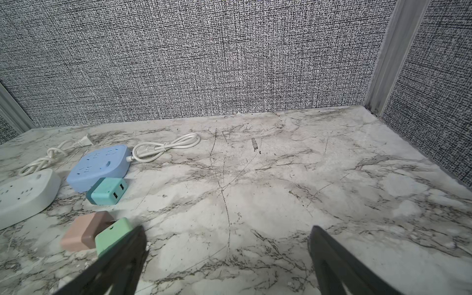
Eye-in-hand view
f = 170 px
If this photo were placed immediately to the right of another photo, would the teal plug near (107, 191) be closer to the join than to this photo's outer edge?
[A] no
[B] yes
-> B
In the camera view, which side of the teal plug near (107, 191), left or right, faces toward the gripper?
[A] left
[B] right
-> B
